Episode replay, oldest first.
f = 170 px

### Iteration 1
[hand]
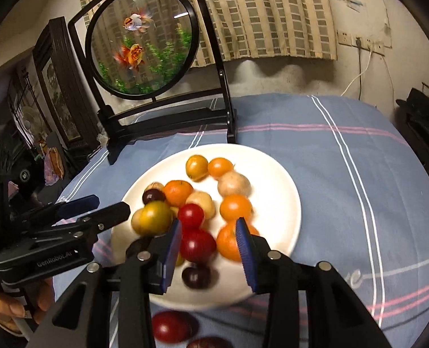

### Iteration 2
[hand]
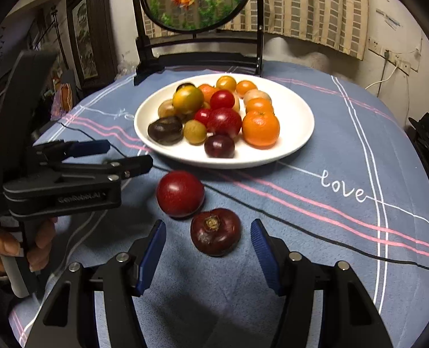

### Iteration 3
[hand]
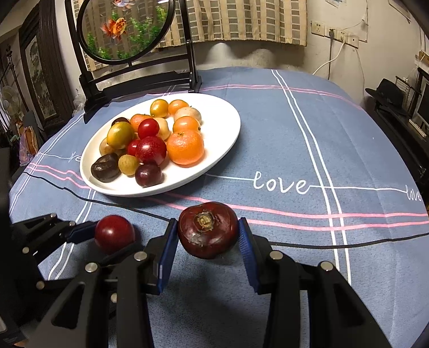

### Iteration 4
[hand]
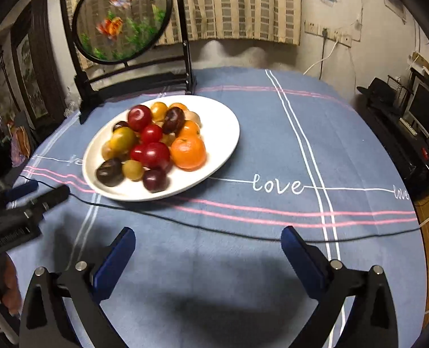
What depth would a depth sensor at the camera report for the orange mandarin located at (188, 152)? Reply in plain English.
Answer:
Depth: 20.9 cm.
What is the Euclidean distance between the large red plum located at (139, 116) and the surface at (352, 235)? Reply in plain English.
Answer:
32.0 cm or so.
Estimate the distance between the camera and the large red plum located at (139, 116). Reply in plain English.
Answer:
I'd estimate 22.5 cm.
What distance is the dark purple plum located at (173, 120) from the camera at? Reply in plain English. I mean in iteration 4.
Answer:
Around 22.4 cm.
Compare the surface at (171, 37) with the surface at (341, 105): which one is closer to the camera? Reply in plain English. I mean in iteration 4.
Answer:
The surface at (341, 105) is nearer the lens.
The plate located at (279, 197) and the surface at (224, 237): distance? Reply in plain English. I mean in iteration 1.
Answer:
It's about 9.2 cm.
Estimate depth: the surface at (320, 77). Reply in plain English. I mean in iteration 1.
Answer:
It's 71.9 cm away.
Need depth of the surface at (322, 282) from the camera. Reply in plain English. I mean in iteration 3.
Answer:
It's roughly 5.3 cm from the lens.
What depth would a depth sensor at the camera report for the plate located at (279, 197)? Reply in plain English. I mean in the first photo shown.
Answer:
Looks like 20.8 cm.
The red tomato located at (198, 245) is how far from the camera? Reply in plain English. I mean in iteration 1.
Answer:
Roughly 15.9 cm.
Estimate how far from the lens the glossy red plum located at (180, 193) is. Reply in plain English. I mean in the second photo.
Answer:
Somewhere near 13.7 cm.
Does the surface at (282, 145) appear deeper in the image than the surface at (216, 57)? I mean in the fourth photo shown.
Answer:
no
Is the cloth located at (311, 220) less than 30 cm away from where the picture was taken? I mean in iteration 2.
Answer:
yes
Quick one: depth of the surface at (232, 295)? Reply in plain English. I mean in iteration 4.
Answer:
Approximately 13.2 cm.
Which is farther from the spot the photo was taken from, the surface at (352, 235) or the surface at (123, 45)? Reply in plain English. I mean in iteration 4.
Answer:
That would be the surface at (123, 45).
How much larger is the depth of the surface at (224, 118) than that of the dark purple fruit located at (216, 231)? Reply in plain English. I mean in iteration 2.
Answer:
Close to 5.6 cm.
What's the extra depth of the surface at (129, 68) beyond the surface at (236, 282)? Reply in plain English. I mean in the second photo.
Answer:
Roughly 107.6 cm farther from the camera.
